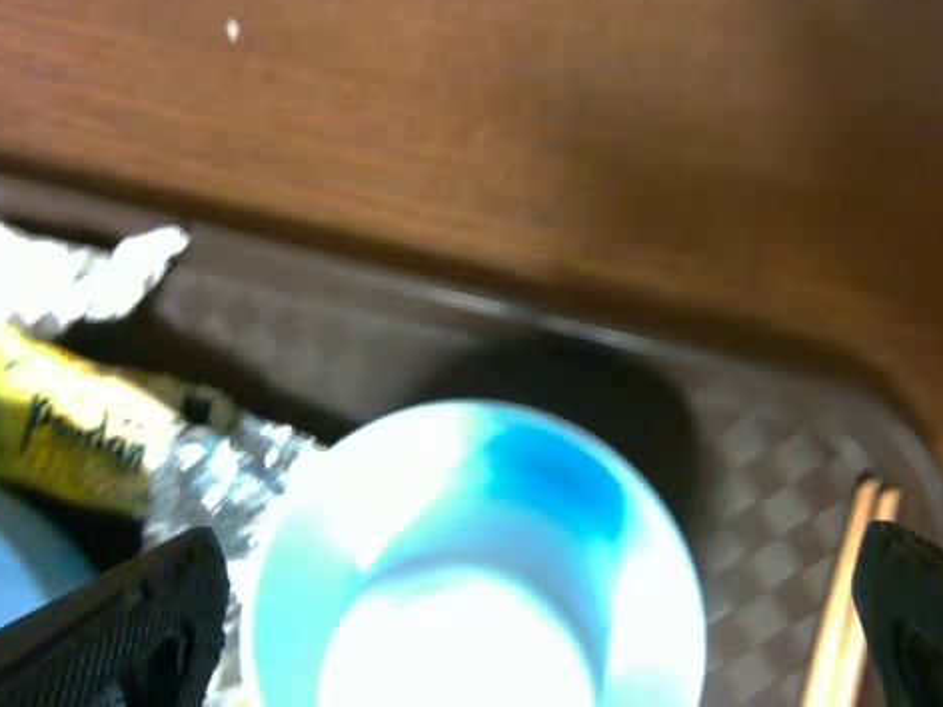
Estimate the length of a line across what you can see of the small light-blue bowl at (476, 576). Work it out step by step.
Actual span ≈ 11.4 cm
Edge pixels: (264, 554), (688, 554)
Span in pixels = 688 − 264 = 424 px
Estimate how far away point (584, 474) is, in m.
0.173
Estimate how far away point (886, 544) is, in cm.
8.8
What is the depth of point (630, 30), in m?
0.228
